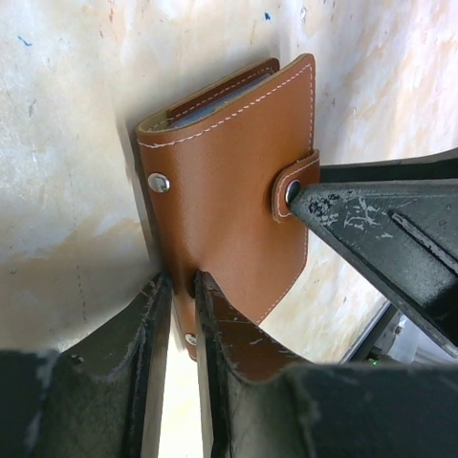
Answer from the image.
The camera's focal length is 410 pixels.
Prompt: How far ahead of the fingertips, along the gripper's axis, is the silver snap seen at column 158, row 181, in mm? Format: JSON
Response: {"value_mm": 8}

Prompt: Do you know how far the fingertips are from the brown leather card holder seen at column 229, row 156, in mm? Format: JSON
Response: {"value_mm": 49}

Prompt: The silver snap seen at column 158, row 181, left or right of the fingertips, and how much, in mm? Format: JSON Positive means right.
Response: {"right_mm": -6}

